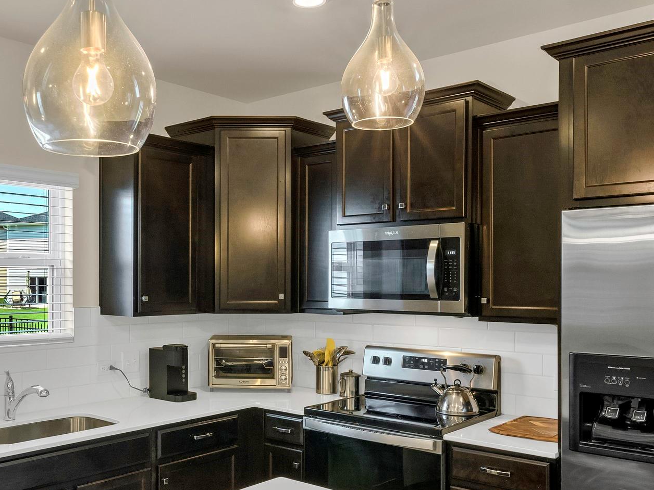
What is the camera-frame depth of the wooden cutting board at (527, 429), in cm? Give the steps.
Edges: (489, 428), (558, 436)
Physical size parallel to the image plane: about 31.4 cm
Size in the image = sqrt((558 - 489)^2 + (436 - 428)^2) = 69 px
Focal length: about 690 px
Distance from the camera = focal length * physical size / size in the image = 690 * 31.4 / 69 = 314.0 cm
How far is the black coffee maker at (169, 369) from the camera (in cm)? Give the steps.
Edges: (173, 344), (173, 401)
Physical size parallel to the image plane: about 33.1 cm
Size in the image = 401 - 344 = 57 px
Distance from the camera = focal length * physical size / size in the image = 690 * 33.1 / 57 = 400.7 cm
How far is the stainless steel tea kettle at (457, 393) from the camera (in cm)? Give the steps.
Edges: (455, 364), (455, 415)
Physical size parallel to the image plane: about 25.0 cm
Size in the image = 415 - 364 = 51 px
Distance from the camera = focal length * physical size / size in the image = 690 * 25.0 / 51 = 338.2 cm
